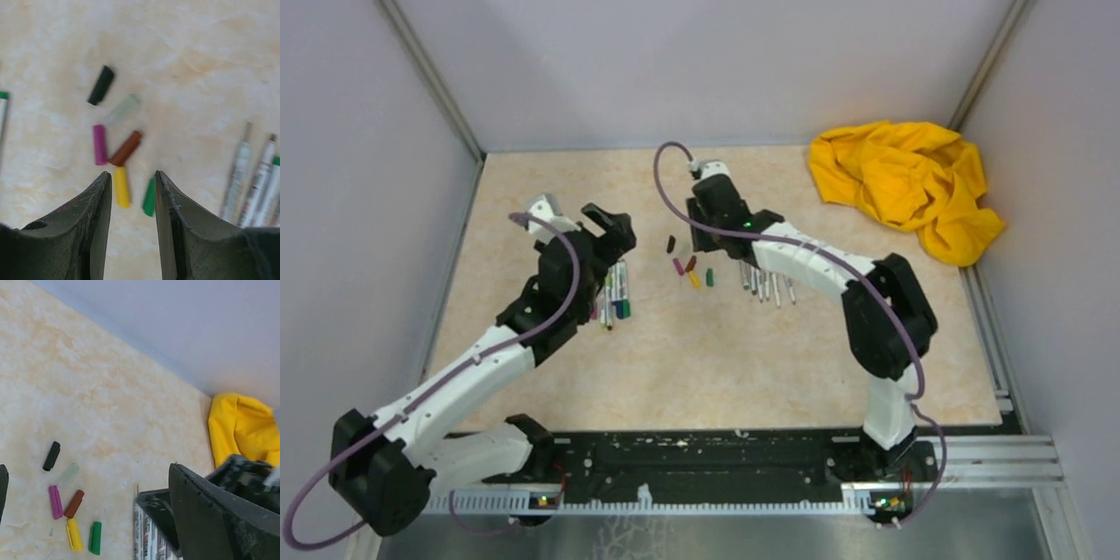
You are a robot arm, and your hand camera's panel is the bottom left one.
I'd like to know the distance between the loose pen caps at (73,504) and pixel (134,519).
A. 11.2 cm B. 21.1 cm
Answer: A. 11.2 cm
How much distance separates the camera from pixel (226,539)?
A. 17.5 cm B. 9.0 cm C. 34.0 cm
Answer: B. 9.0 cm
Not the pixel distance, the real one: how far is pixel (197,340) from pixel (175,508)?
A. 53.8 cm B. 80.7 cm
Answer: A. 53.8 cm
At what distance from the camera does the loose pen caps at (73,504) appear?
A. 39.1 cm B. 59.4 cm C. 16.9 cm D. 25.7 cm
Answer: A. 39.1 cm
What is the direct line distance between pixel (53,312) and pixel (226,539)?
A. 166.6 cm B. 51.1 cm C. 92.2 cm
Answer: B. 51.1 cm
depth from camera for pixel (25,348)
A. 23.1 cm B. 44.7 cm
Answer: B. 44.7 cm
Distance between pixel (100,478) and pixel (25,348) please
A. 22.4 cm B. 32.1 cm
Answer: A. 22.4 cm
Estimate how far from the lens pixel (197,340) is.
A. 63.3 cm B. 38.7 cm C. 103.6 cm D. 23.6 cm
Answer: A. 63.3 cm
